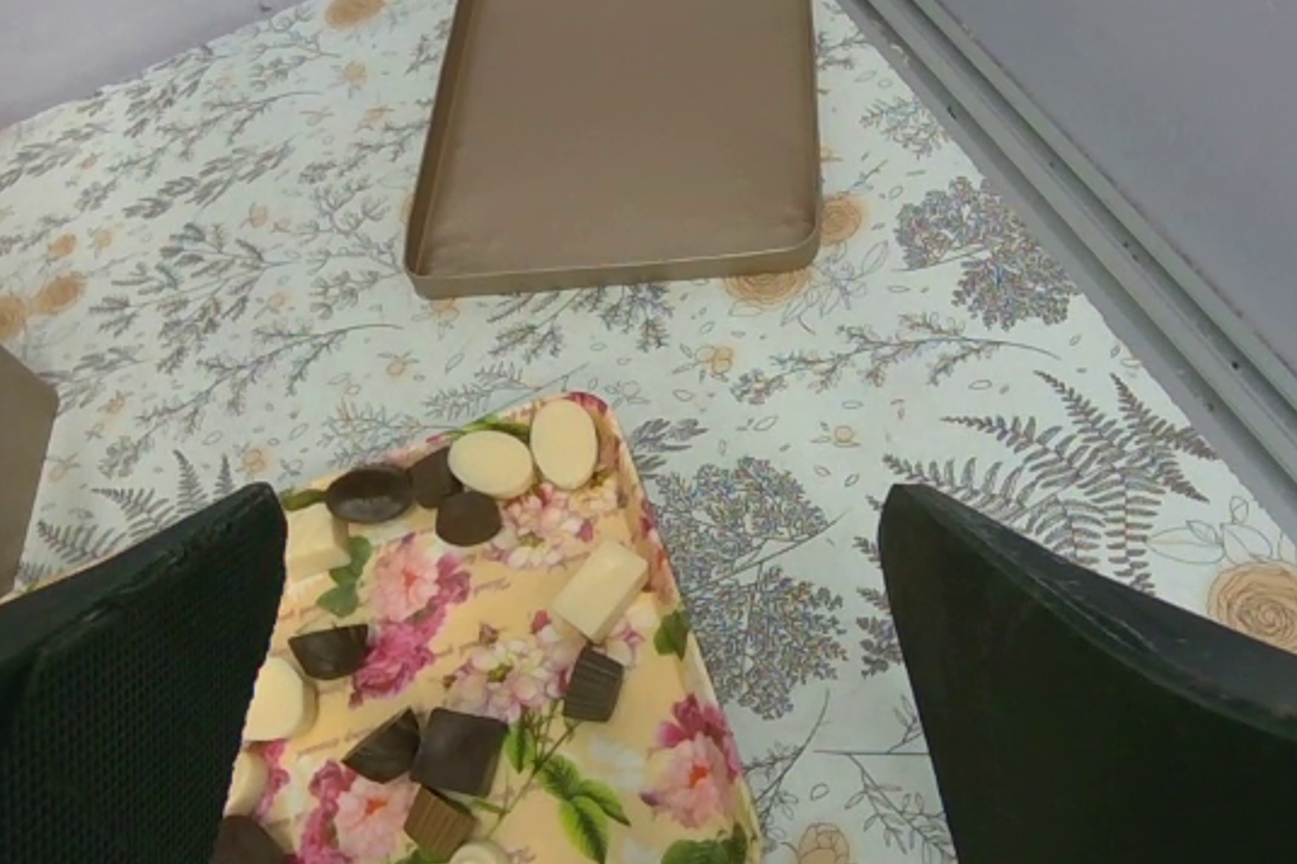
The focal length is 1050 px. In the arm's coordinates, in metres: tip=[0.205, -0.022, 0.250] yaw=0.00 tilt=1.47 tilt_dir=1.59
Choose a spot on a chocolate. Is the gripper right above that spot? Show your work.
Chocolate: pixel (463, 734)
Going straight down, the gripper lands at: (747, 832)
Error right in the image ~ -0.097 m
Error up in the image ~ 0.036 m
Image right, in the arm's axes = (cos(yaw), sin(yaw)) = (cos(0.00), sin(0.00)) = (1.000, 0.000)
Image up, in the arm's axes = (-sin(yaw), cos(yaw)) = (0.000, 1.000)
Move = error right * image right + error up * image up = -0.097 * (1.000, 0.000) + 0.036 * (0.000, 1.000) = (-0.097, 0.036) m
Goal = tip + move = (0.205, -0.022) + (-0.097, 0.036) = (0.108, 0.014) m
Distance to move = sqrt((-0.097)**2 + 0.036**2) = 0.103 m
Lined up (within 0.02 m)? 0.103 >= 0.02, so no
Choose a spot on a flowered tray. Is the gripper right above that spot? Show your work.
Flowered tray: pixel (620, 816)
Going straight down, the gripper lands at: (747, 832)
Error right in the image ~ -0.045 m
Error up in the image ~ 0.009 m
Image right, in the arm's axes = (cos(yaw), sin(yaw)) = (cos(0.00), sin(0.00)) = (1.000, 0.000)
Image up, in the arm's axes = (-sin(yaw), cos(yaw)) = (0.000, 1.000)
Move = error right * image right + error up * image up = -0.045 * (1.000, 0.000) + 0.009 * (0.000, 1.000) = (-0.045, 0.009) m
Goal = tip + move = (0.205, -0.022) + (-0.045, 0.009) = (0.160, -0.013) m
Distance to move = sqrt((-0.045)**2 + 0.009**2) = 0.046 m
Lined up (within 0.02 m)? 0.046 >= 0.02, so no
